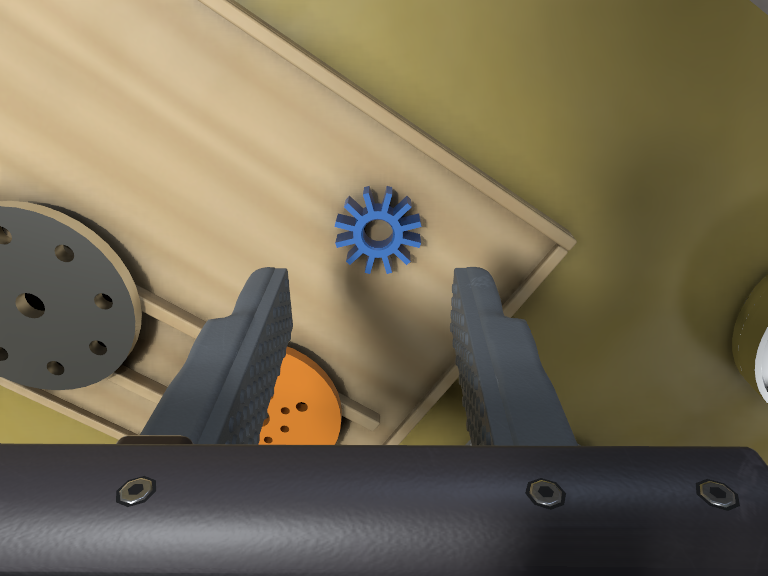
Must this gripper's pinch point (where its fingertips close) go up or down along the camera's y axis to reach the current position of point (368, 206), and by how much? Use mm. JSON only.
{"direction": "up", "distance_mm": 32}

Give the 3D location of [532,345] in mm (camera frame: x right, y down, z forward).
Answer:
(32, 12, 121)

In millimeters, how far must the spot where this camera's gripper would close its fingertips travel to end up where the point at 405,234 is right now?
52

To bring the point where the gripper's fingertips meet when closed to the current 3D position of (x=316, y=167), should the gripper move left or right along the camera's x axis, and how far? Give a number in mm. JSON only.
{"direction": "left", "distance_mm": 21}

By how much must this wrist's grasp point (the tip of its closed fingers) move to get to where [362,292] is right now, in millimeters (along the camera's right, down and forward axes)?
(-5, -1, 62)

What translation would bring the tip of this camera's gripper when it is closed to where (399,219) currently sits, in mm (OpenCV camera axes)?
(9, -28, 43)

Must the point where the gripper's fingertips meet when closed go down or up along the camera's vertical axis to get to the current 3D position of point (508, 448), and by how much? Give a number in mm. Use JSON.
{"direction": "down", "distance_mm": 19}

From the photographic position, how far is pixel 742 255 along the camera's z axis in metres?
0.224

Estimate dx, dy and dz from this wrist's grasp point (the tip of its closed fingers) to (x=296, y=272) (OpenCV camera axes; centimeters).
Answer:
(-3.1, -0.9, 5.8)

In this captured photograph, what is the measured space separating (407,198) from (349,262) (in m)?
0.032

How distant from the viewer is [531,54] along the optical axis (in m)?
0.192

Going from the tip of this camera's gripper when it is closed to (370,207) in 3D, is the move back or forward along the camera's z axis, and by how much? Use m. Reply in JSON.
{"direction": "forward", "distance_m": 0.036}

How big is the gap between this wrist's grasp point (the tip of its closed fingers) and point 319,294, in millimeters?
66

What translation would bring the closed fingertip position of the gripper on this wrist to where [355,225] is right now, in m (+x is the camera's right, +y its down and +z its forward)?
(-0.007, -0.025, 0.040)

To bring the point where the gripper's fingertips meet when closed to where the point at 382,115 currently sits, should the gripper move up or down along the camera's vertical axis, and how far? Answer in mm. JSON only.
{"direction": "up", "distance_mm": 61}

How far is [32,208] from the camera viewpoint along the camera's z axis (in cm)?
20.1

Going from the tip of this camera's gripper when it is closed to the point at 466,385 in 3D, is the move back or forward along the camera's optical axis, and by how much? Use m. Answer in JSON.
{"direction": "back", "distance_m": 0.038}

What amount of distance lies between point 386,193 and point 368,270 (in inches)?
1.21

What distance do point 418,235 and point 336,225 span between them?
32mm

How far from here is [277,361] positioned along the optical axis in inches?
5.60
